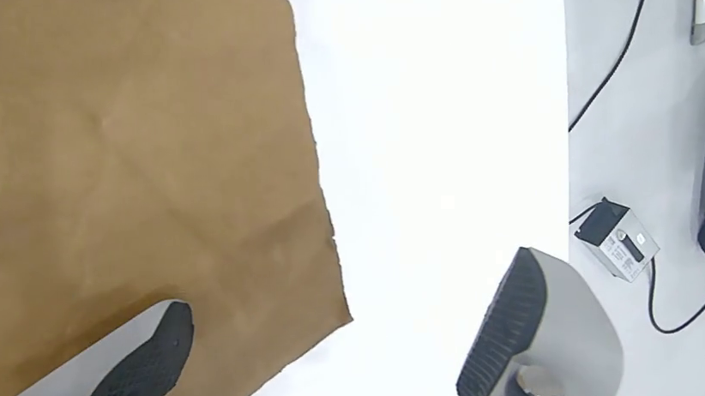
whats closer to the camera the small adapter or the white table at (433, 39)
white table
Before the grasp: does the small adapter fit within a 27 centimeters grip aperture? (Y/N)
Y
